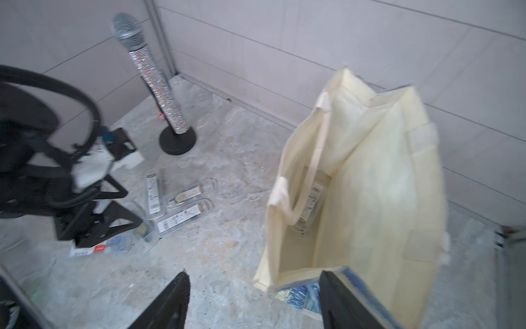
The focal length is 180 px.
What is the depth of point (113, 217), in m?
0.284
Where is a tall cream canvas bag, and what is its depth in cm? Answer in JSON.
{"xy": [370, 171], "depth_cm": 34.0}
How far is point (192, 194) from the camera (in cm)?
50.9
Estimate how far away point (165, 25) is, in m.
0.646
